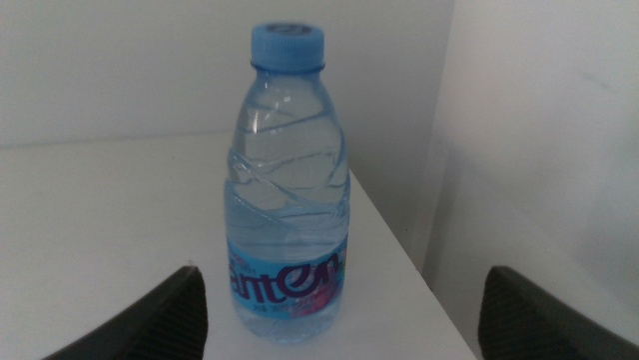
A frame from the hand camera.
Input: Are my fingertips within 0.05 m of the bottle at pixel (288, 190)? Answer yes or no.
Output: No.
